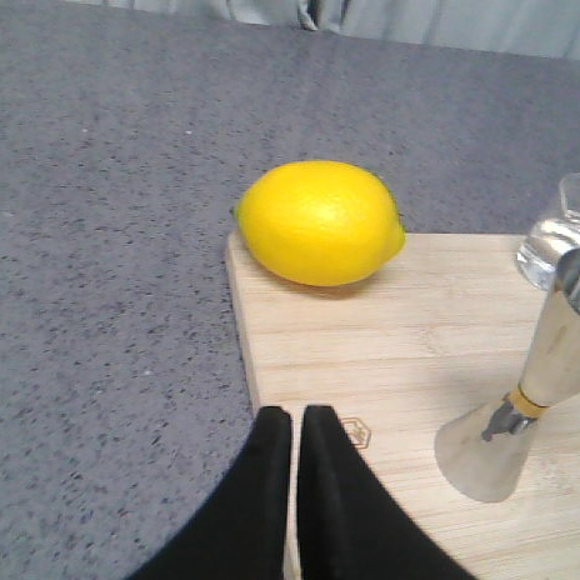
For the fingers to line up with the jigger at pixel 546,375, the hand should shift 92 mm right.
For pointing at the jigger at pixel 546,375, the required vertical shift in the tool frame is down.
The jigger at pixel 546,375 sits 224 mm from the camera.
